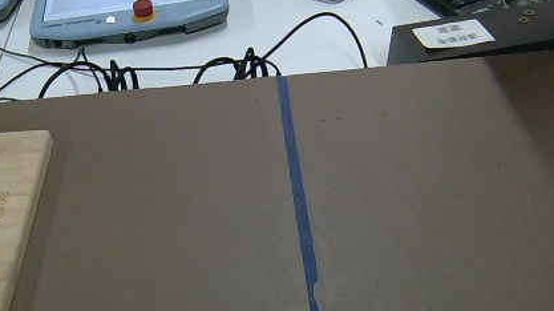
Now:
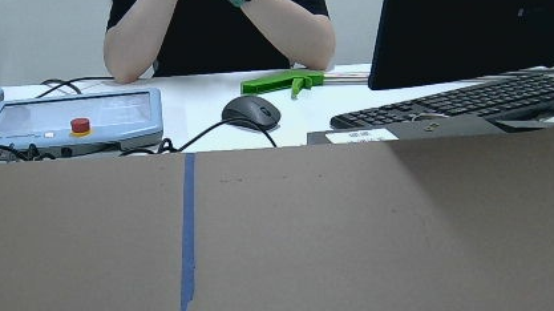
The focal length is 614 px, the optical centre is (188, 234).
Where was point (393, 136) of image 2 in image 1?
[488, 33]
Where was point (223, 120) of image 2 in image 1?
out of view
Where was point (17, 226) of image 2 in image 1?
[130, 185]
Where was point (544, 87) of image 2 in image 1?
out of view
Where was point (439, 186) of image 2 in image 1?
[544, 128]
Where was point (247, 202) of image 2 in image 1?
[351, 152]
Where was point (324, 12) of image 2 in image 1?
out of view
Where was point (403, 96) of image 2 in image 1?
out of view
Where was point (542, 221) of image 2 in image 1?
out of view
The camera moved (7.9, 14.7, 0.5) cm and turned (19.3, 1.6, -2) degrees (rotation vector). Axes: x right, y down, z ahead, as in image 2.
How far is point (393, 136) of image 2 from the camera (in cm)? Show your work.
Match in image 1: (488, 33)
Lens distortion: small
Without the rotation = (488, 33) rotated by (-19.3, -1.6, 2) degrees = (457, 257)
Parallax in y = 257 - 136 = 121 px
Pixels from centre = 257 - 234 = 23 px
Depth = (focal length * move down - pixels from centre * move ahead) / parallax = (614 * 14.7 - 23 * 0.5) / 121 = (9025.8 - 11.5) / 121 = 9014.3 / 121 = 74.5 cm
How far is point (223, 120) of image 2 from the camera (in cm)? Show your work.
Match in image 1: out of view, so can't triangulate
Depth ~ 102.4 cm
